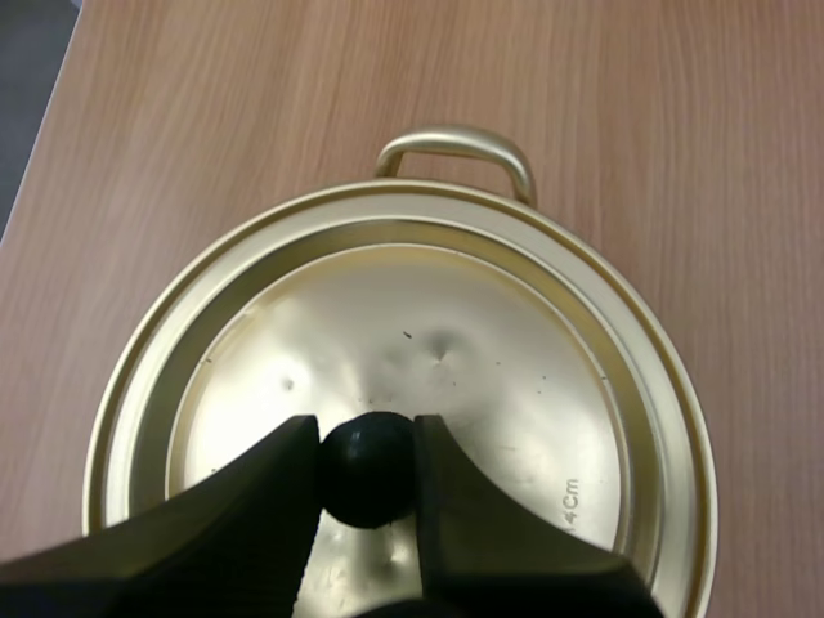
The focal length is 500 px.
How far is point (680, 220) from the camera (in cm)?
22.2
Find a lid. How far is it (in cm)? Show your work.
Location: (407, 296)
Opposite edges: (150, 311), (693, 390)
Size in pixels = sqrt((693 - 150)^2 + (390 - 311)^2) = 549 px
Actual size ≈ 14.8 cm
Depth = focal length * actual size / size in pixels = 500 * 14.8 / 549 = 13.5 cm
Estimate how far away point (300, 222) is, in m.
0.148
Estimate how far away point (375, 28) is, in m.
0.263
